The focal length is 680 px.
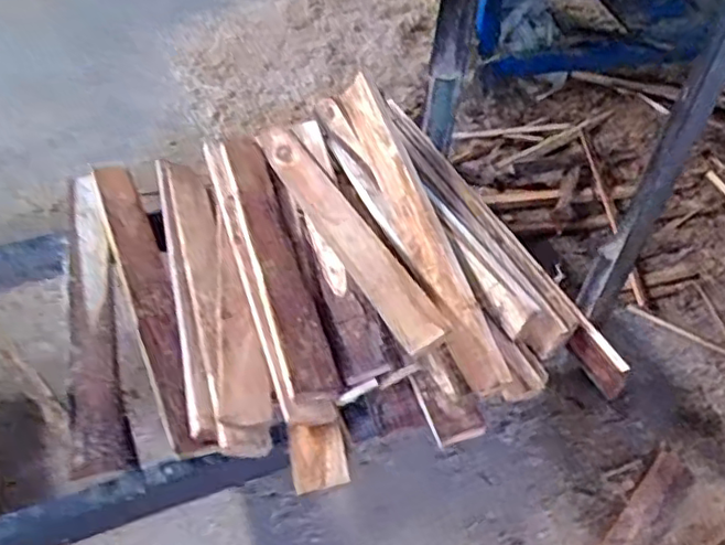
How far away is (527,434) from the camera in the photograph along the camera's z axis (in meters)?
1.001

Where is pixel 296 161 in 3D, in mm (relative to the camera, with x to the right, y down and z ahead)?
(-99, -166, 1028)

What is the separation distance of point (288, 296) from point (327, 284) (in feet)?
0.264

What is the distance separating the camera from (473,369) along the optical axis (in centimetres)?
77.5

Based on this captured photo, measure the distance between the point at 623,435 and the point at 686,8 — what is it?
1341mm

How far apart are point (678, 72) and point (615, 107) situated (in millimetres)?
281

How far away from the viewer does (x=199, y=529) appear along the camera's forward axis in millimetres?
875

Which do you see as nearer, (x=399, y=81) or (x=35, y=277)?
(x=35, y=277)

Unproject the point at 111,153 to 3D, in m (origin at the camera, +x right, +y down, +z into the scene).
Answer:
(-0.534, -0.252, 1.457)

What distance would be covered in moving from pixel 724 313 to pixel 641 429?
33.8 centimetres

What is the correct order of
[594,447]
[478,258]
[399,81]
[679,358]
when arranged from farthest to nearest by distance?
[399,81], [679,358], [594,447], [478,258]

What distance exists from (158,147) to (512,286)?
3.163 ft

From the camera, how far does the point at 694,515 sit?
3.004 ft

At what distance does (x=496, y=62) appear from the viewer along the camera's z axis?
157.1cm

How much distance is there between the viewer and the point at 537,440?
0.996 meters

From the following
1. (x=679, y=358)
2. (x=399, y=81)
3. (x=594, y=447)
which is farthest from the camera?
(x=399, y=81)

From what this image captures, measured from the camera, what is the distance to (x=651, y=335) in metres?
1.152

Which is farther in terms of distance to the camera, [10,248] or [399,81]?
[399,81]

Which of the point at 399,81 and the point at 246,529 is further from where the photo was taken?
the point at 399,81

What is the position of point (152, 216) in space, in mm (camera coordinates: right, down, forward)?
(-317, -84, 1033)

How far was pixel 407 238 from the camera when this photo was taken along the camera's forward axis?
0.884 m

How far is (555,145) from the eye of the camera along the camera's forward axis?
151.7 cm

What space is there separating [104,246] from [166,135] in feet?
2.065
